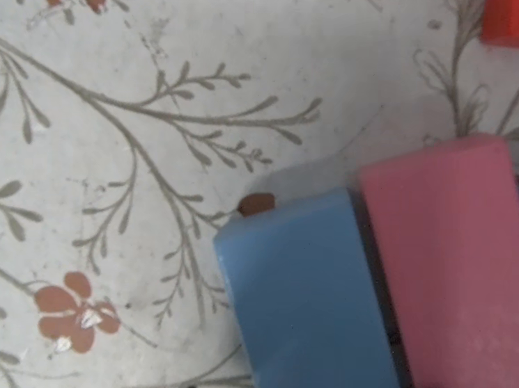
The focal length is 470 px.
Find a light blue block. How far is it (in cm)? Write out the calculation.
Position in the image: (310, 346)
Edge pixels: (252, 373), (392, 334)
Span in the image = √((392 − 252)² + (373 − 334)²) = 145 px
Actual span ≈ 3.0 cm
Depth = focal length × actual span / span in the image = 470 × 3.0 / 145 = 9.7 cm
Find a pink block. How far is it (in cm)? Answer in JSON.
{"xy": [455, 288], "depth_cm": 9.4}
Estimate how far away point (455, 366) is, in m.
0.095
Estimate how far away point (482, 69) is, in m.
0.104
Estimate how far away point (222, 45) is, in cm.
10.4
